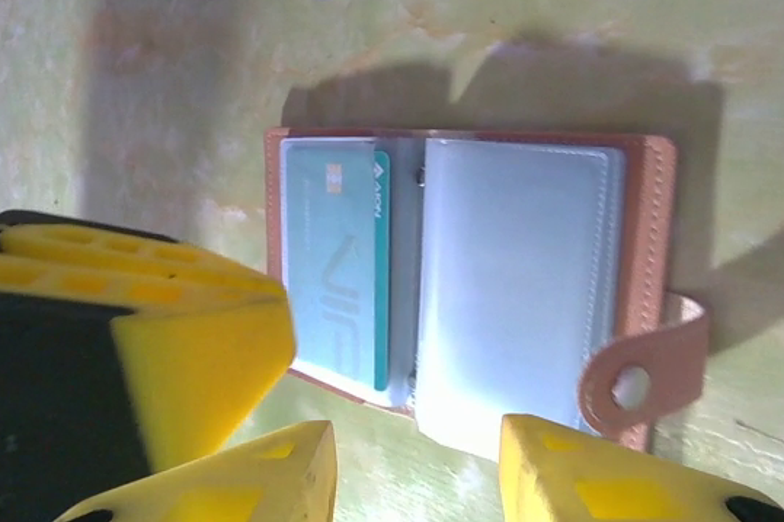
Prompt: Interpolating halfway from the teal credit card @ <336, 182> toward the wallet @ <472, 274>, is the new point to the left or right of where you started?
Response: Right

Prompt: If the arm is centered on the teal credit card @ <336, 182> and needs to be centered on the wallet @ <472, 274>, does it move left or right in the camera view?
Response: Right

